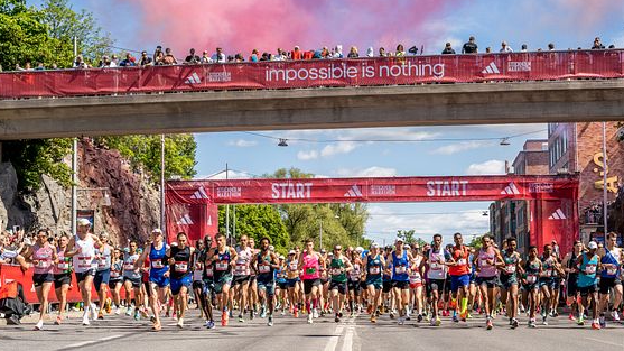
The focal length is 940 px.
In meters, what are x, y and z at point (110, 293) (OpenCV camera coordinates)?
(-6.50, 3.80, 30.49)

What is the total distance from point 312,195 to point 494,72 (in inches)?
665

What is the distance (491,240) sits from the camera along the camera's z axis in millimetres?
20654

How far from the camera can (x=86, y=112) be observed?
36.0 metres

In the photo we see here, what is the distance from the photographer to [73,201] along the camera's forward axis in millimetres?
43696

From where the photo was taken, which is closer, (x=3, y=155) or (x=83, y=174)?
(x=3, y=155)

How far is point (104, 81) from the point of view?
34835mm

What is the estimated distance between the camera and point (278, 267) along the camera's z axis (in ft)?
88.1

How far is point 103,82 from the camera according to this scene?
34.8m

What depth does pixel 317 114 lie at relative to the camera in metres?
34.4

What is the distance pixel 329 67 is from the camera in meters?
33.4

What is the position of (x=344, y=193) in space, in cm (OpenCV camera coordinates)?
(165, 91, 4753)

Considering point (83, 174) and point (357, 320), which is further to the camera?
point (83, 174)

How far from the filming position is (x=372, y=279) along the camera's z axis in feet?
75.6

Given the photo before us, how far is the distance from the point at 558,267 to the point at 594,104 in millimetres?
10235

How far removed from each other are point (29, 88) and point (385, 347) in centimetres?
2484

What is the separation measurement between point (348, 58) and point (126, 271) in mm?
12690

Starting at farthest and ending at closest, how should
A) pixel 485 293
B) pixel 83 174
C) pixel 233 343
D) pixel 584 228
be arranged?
pixel 584 228 → pixel 83 174 → pixel 485 293 → pixel 233 343

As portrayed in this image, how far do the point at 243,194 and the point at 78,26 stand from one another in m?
24.6

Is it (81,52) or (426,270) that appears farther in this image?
(81,52)

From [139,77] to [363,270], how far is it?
39.0 feet

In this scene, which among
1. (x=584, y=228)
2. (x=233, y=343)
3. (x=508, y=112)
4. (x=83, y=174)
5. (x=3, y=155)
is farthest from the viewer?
(x=584, y=228)

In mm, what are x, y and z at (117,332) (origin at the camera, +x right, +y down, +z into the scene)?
(-3749, 3020, 18181)
